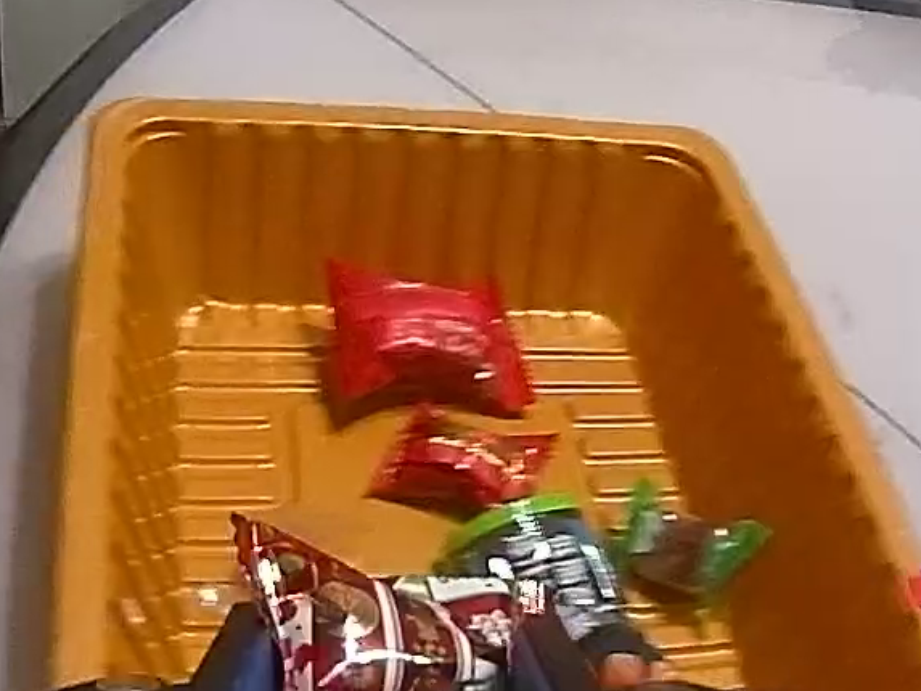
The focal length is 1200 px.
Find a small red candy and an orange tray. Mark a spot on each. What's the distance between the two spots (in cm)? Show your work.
Small red candy: at (426, 339), depth ~ 37.4 cm
Orange tray: at (675, 354), depth ~ 39.9 cm
Gap in the image plane ~ 8.5 cm
Depth gap = 39.9 - 37.4 = 2.5 cm
Total distance = sqrt(gap in the image plane**2 + depth gap**2) = sqrt(8.5**2 + 2.5**2) = 8.9 cm
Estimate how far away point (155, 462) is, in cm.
32.7
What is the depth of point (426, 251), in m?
0.41
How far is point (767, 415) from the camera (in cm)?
34.9
